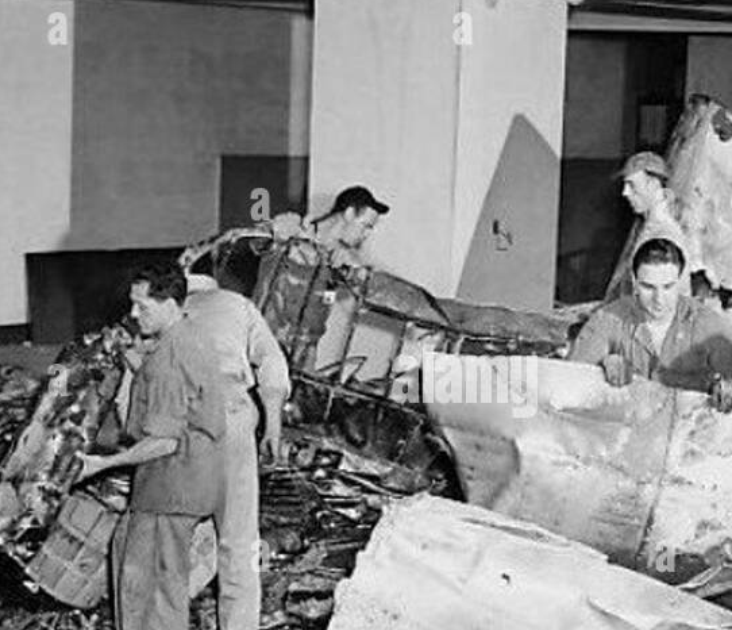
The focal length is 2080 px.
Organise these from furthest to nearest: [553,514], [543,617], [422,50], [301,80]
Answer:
[301,80]
[422,50]
[553,514]
[543,617]

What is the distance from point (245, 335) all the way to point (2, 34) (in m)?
12.8

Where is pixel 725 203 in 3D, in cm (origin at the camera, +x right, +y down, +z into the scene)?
(200, -62, 1154)

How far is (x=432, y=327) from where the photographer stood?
12.2 metres

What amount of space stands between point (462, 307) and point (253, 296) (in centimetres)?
124

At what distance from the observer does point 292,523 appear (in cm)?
984

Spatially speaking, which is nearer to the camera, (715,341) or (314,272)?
(715,341)

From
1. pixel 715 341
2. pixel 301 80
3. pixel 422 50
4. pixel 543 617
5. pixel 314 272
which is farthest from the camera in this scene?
pixel 301 80

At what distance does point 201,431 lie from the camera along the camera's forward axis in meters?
8.77

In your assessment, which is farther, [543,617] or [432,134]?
[432,134]

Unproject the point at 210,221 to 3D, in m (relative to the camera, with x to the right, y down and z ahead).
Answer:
(-1.76, -1.06, 23.82)

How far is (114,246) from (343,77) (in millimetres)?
6736

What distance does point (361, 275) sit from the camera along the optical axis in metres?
12.1

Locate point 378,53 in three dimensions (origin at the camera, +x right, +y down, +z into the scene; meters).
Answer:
(0.10, -2.04, 16.48)

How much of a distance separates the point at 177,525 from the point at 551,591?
259 centimetres

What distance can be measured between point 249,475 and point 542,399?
1.51 meters

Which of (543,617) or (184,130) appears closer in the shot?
(543,617)

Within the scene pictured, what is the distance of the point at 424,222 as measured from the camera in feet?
53.8

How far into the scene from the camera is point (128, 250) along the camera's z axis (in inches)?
899

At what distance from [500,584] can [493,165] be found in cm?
1018

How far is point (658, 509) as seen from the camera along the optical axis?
26.3 feet

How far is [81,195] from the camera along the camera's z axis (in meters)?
22.5

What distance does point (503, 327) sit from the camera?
39.4ft
